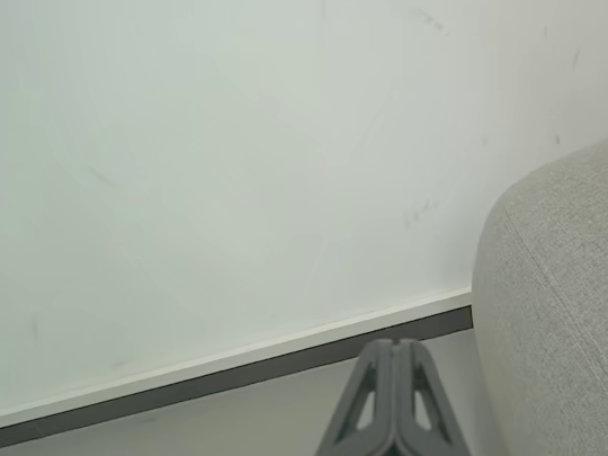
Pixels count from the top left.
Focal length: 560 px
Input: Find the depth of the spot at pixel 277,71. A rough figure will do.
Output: 672mm.
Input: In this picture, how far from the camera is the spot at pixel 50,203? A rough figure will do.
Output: 763mm.
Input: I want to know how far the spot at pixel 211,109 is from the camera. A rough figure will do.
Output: 697mm.
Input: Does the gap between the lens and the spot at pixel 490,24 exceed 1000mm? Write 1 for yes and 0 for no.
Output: 0
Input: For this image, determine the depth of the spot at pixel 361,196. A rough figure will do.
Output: 730mm.
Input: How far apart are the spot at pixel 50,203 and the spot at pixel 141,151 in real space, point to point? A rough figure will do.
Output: 142mm.
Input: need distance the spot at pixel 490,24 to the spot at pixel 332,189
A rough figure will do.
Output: 267mm.
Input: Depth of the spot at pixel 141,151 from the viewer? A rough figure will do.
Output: 726mm.
